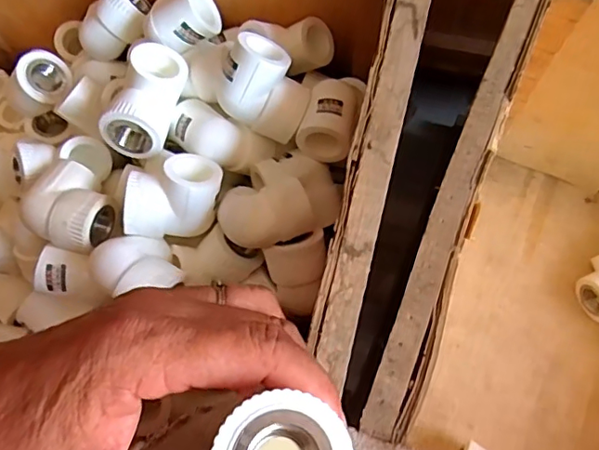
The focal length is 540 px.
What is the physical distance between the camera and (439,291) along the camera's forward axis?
24.8cm

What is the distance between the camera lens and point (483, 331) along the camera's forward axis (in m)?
0.478

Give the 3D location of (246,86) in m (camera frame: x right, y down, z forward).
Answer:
(-0.032, -0.084, 0.331)

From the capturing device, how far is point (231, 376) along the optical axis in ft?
0.533

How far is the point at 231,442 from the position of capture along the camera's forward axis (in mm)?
150

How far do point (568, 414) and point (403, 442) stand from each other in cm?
29.9

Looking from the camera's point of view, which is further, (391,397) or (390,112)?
(390,112)

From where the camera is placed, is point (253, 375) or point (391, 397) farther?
point (391, 397)

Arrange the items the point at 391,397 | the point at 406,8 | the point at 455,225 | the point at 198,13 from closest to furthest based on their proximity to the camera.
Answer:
the point at 391,397 < the point at 455,225 < the point at 406,8 < the point at 198,13

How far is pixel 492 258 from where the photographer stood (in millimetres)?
503

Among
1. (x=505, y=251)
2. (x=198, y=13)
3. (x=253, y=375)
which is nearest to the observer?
(x=253, y=375)

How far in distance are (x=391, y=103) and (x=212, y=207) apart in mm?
133

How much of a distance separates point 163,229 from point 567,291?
1.188 feet

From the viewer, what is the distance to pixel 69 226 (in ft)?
1.115

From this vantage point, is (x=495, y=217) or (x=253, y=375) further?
(x=495, y=217)

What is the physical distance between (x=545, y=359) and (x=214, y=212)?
319 millimetres

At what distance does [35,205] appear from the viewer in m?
0.348

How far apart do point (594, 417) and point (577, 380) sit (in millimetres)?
32

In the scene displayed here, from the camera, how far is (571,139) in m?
0.463

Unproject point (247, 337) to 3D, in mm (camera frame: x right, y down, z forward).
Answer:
(-16, 34, 165)

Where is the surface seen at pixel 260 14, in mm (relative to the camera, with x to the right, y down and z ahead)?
(-29, -159, 408)

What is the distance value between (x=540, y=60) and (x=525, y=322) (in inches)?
9.24

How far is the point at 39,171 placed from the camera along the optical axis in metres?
0.383
